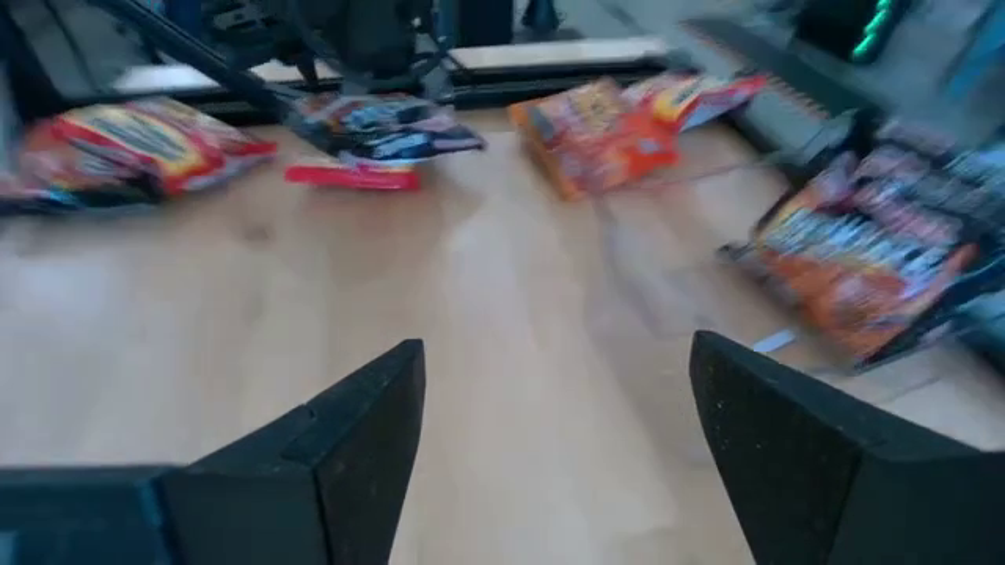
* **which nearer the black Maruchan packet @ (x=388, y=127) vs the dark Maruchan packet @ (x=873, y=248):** the dark Maruchan packet
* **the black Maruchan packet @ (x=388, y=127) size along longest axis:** 0.155 m
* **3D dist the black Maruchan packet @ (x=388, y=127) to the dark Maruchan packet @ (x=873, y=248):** 0.359 m
